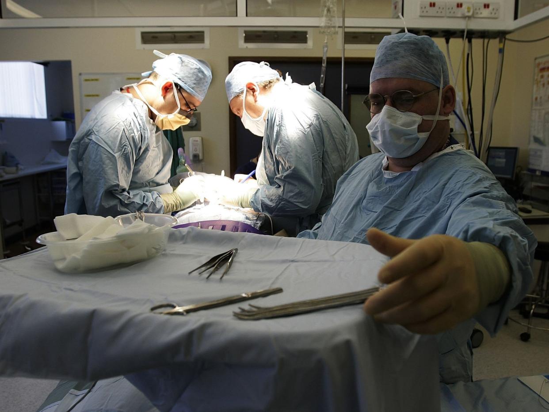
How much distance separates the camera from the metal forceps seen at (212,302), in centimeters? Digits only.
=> 85.4
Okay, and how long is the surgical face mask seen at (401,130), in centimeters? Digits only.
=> 20.6
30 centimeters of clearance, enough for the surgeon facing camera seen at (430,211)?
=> No
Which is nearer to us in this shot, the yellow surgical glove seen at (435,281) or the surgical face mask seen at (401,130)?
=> yellow surgical glove
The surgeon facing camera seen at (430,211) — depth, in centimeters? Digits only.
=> 130.5
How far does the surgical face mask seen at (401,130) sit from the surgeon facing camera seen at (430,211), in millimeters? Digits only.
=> 243
